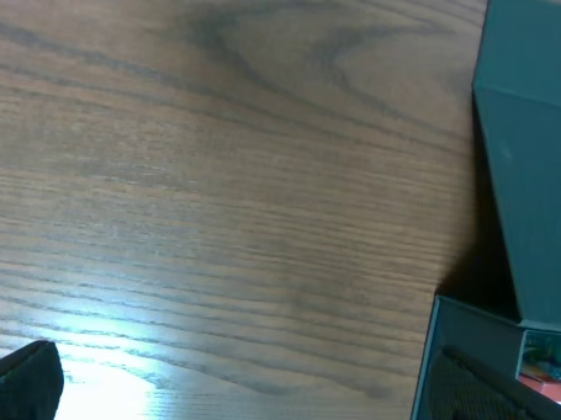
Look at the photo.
how far left right up down to get on the dark lid
[centimeters] Tell me briefly.
25.0 centimeters to the right and 4.8 centimeters up.
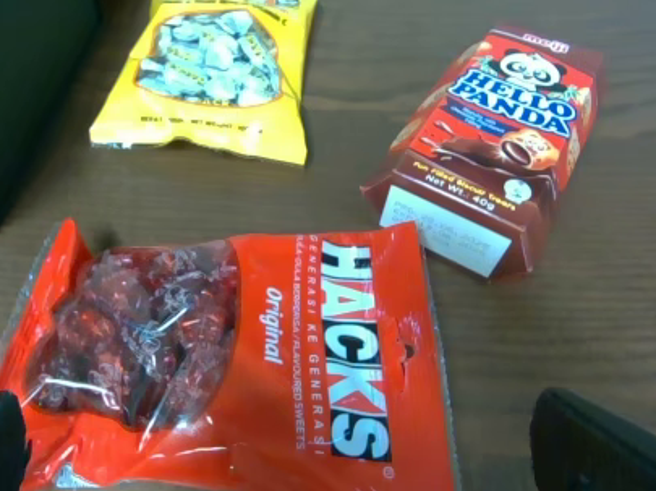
how far left right up down to get on the Hello Panda pack @ [472, 180]
[centimeters] Tell me briefly.
8.4 centimeters to the right and 0.1 centimeters up.
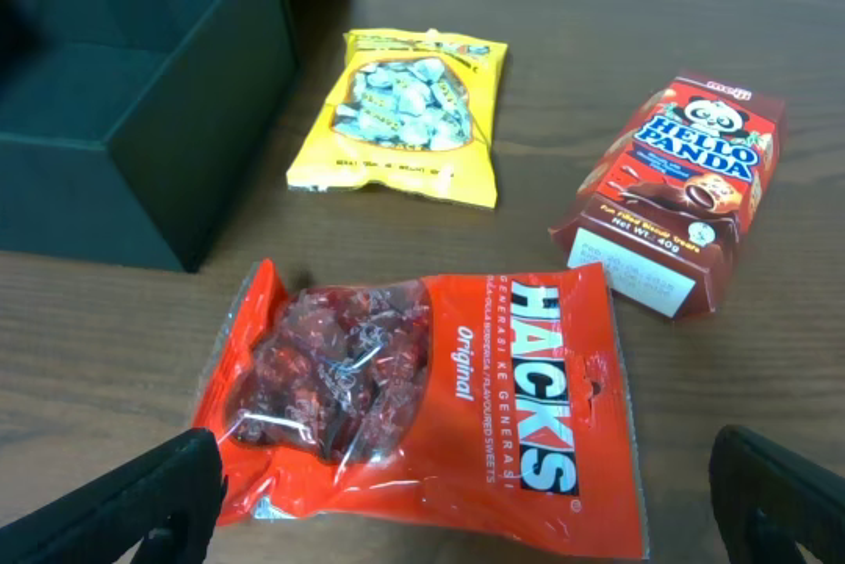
how far left right up down to get on the Hello Panda pack @ [656, 221]
[centimeters] Tell me briefly.
8.5 centimeters to the right and 0.3 centimeters up.
